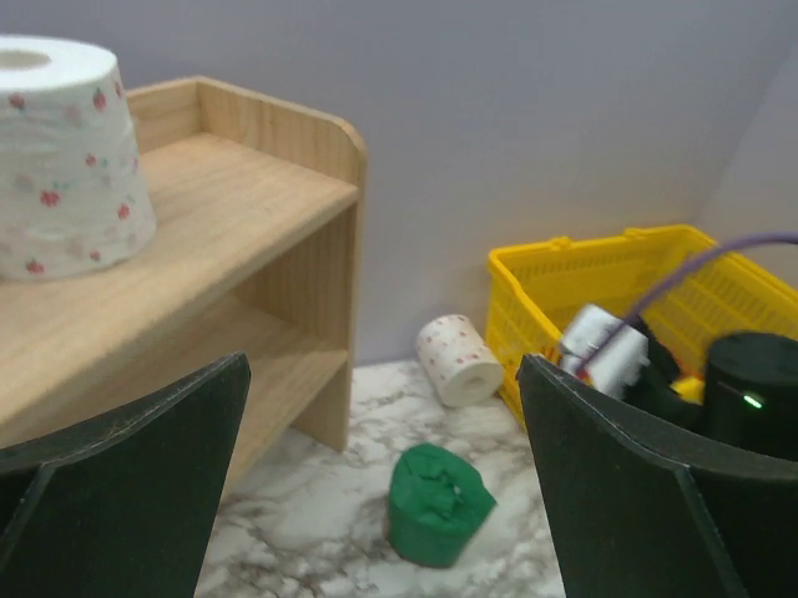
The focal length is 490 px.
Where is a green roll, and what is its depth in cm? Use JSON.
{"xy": [439, 497], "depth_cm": 54.6}
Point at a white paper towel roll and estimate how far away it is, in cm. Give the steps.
Location: (76, 211)
Edge pixels: (77, 42), (77, 273)
Apparent span = 273 - 42 = 231 px
True span: about 14.2 cm
Depth = focal length * true span / apparent span = 490 * 14.2 / 231 = 30.1 cm
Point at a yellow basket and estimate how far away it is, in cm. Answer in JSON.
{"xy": [544, 280], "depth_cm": 81.5}
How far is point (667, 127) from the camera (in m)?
0.75
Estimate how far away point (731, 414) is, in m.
0.29
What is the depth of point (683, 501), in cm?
6.3
